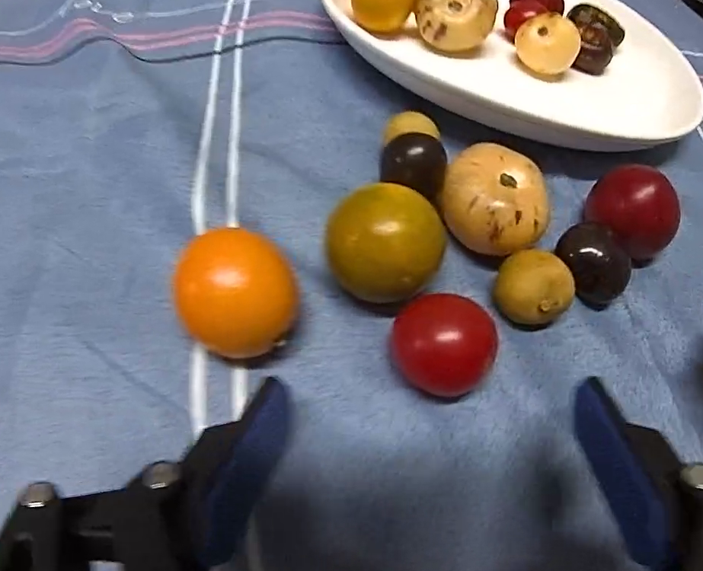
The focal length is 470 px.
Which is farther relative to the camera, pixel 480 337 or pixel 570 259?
pixel 570 259

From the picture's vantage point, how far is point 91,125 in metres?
0.191

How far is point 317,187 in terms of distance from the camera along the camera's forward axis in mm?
186

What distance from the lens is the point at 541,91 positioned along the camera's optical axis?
0.236 meters

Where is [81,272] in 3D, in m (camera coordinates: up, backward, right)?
(0.003, -0.157, -0.104)

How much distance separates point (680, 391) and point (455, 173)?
0.121 metres

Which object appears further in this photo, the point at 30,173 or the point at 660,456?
the point at 30,173

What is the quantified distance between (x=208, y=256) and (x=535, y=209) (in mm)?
112

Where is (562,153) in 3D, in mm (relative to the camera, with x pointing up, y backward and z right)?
(66, -209, 104)

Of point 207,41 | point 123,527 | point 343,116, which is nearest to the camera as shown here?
point 123,527

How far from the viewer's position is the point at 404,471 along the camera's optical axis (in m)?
0.129

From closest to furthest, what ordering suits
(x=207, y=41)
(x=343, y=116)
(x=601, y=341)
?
(x=601, y=341) < (x=343, y=116) < (x=207, y=41)

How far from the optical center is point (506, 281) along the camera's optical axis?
0.490 feet

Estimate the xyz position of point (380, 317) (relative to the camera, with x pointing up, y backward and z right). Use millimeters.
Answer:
(-11, -156, 10)

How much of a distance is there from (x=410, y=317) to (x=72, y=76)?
0.229m

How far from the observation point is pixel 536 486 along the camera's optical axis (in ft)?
0.412

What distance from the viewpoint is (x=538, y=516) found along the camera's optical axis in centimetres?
12.0

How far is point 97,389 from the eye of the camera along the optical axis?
13.4 centimetres

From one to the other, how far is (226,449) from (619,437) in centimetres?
8.1

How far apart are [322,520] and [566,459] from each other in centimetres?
7.7

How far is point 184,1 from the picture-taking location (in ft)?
0.919

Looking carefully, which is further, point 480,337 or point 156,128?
point 156,128
